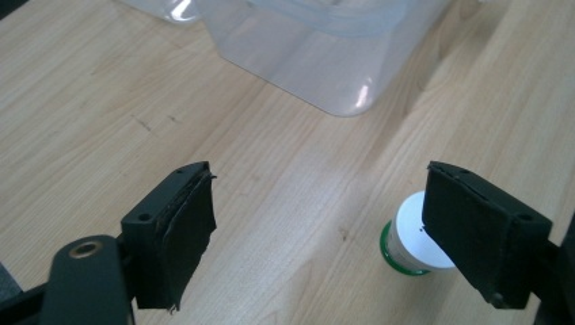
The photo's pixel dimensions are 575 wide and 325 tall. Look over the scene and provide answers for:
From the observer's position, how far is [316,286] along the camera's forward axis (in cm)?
19.5

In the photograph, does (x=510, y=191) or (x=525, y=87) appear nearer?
(x=510, y=191)

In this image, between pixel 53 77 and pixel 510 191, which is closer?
pixel 510 191

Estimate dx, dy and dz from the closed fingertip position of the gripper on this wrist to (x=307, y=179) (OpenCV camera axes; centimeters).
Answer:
(0.5, 0.5, 11.5)

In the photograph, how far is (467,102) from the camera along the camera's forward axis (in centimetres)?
24.1

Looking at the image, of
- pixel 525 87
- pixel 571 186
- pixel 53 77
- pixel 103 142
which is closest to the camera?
pixel 571 186

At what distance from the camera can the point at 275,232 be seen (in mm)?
214

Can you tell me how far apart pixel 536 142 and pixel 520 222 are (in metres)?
0.207

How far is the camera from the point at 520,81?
0.798 feet

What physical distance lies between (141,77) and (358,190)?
9.50 inches

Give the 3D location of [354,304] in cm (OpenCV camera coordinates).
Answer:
(4.3, 9.1, 18.8)

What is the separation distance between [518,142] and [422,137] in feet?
0.228

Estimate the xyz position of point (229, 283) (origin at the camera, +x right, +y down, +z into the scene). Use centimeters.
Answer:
(-4.0, 8.4, 20.3)

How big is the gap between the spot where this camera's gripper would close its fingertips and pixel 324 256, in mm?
107

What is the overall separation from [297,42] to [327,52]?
0.94 inches

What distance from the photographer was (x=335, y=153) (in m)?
0.235

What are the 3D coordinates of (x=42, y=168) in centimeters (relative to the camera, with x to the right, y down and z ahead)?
(-22.3, 0.5, 26.6)

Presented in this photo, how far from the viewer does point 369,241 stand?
204 millimetres

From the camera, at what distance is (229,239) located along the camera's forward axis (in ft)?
0.710

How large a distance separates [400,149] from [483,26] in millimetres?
156

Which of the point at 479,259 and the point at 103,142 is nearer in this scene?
the point at 479,259

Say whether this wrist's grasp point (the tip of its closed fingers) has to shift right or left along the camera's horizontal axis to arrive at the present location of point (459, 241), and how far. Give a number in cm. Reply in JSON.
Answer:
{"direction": "right", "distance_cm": 3.9}

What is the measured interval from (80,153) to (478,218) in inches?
12.07

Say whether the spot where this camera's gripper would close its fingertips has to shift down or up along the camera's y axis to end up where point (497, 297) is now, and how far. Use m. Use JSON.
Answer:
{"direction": "down", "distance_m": 0.025}

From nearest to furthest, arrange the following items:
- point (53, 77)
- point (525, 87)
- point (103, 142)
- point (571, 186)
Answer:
point (571, 186) → point (525, 87) → point (103, 142) → point (53, 77)

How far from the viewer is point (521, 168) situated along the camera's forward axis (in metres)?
0.213

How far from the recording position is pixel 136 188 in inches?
9.61
